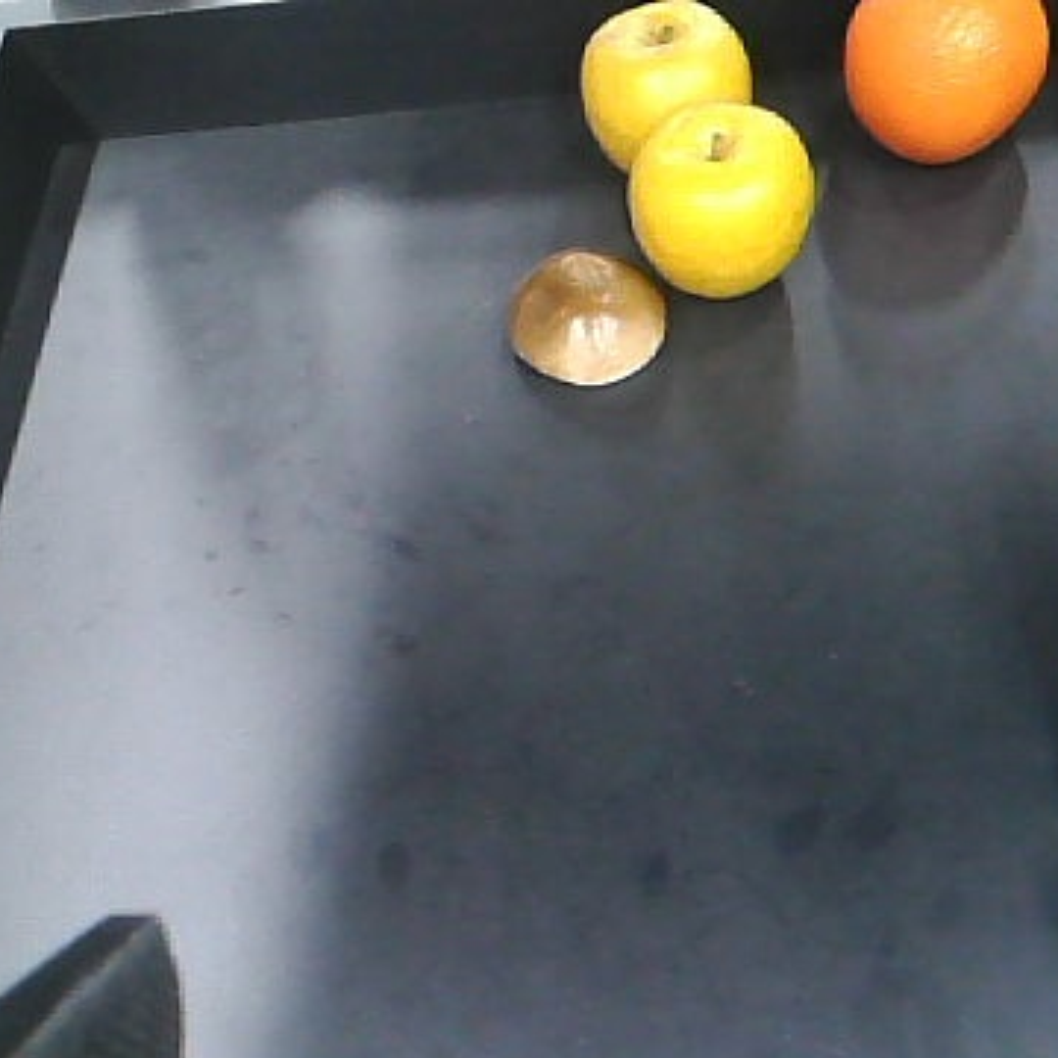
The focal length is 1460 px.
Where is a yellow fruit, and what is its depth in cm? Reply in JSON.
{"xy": [721, 183], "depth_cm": 60.7}
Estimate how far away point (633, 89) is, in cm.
65.4
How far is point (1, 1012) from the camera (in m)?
0.10
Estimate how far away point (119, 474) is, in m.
0.62
